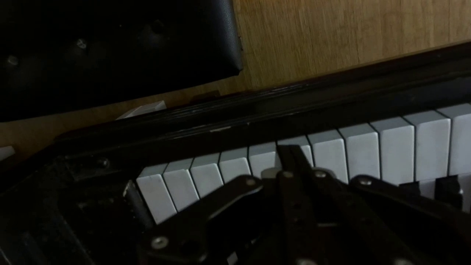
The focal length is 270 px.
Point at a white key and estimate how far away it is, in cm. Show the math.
Location: (431, 123)
Endpoints: (425, 111), (438, 177)
Size in pixels = sqrt((438 - 425)^2 + (177 - 111)^2) = 67 px
Real size ≈ 5.0 cm
Distance = focal length * real size / size in pixels = 270 * 5.0 / 67 = 20.1 cm
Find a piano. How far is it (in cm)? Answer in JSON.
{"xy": [375, 118], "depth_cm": 20.2}
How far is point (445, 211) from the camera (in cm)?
10.1
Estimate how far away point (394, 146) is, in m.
0.19
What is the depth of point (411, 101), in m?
0.20
